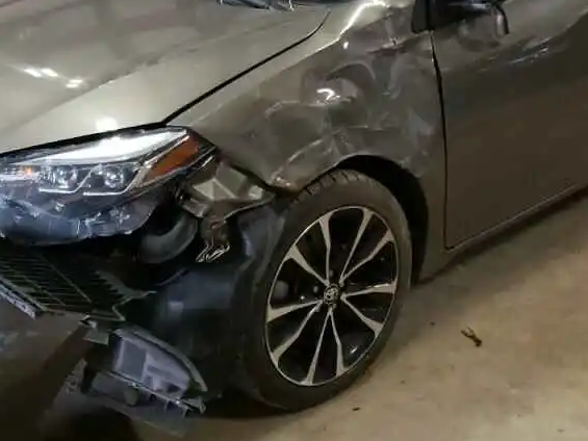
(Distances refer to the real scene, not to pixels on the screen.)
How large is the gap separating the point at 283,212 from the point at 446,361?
873mm

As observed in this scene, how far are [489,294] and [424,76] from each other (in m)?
0.97

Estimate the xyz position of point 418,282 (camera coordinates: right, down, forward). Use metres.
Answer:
(0.36, 0.18, 3.08)

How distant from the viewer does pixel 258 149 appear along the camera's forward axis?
241 cm

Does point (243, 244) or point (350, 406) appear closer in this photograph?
point (243, 244)

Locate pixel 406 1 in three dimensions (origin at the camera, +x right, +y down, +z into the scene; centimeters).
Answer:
(30, -58, 274)

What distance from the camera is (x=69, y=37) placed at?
2634 millimetres

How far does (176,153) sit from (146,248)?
0.23 m

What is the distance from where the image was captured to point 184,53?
2.51 m

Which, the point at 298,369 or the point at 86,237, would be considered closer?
the point at 86,237

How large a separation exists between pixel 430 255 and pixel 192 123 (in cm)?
97

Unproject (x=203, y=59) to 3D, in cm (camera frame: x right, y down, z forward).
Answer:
(-22, -38, 249)

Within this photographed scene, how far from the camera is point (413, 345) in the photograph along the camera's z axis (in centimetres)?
315

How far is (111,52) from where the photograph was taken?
2.53 m

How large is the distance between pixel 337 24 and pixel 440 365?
3.44 feet

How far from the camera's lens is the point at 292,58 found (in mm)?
2533

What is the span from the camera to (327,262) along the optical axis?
266cm

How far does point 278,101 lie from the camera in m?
2.46

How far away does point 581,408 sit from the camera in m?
2.89

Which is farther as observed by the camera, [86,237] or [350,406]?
[350,406]

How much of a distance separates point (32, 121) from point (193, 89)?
0.37 meters
